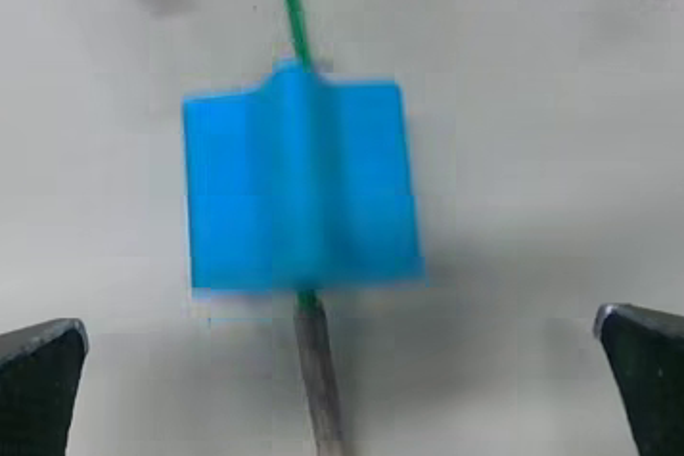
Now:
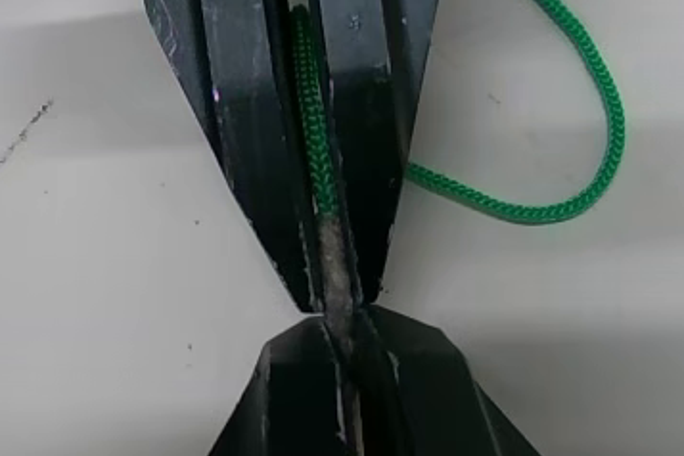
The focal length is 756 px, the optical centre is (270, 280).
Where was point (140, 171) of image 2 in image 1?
out of view
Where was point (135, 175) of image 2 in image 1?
out of view
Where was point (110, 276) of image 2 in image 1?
out of view
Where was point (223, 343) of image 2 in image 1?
out of view
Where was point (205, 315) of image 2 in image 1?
out of view
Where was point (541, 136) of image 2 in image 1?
out of view
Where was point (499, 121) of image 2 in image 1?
out of view
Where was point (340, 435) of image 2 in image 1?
on the gripper
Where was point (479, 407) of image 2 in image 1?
on the gripper
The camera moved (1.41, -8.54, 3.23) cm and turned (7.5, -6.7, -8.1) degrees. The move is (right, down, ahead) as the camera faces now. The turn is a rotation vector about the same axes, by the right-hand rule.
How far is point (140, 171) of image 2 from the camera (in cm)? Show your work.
Same point in image 1: out of view, so can't triangulate
Depth by eye ≈ 12.6 cm
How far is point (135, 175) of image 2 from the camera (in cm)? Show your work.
Same point in image 1: out of view, so can't triangulate
Depth by eye ≈ 12.6 cm
